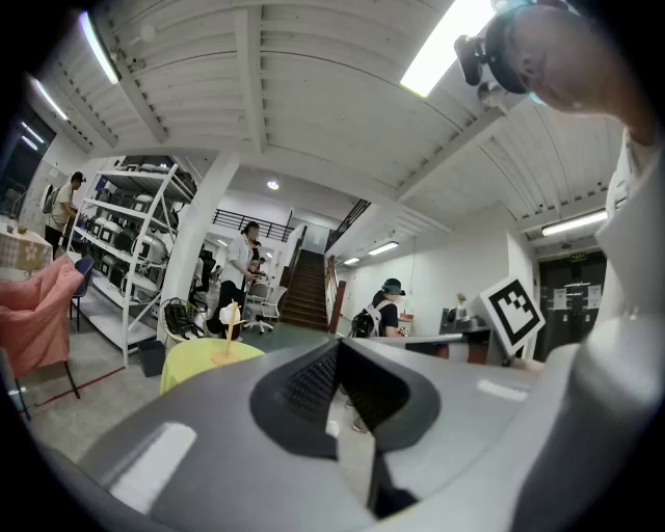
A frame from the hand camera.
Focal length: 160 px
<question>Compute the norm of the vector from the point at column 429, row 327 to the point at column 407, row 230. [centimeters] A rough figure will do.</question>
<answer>about 190 cm</answer>
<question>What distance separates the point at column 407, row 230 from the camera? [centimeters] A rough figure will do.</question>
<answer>about 301 cm</answer>
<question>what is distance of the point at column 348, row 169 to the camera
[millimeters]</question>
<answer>about 1846 mm</answer>
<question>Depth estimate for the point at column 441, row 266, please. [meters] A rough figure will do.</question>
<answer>about 2.35 m</answer>
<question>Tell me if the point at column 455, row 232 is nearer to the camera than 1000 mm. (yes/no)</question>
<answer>no</answer>
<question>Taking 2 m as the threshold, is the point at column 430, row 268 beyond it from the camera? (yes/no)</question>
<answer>yes</answer>
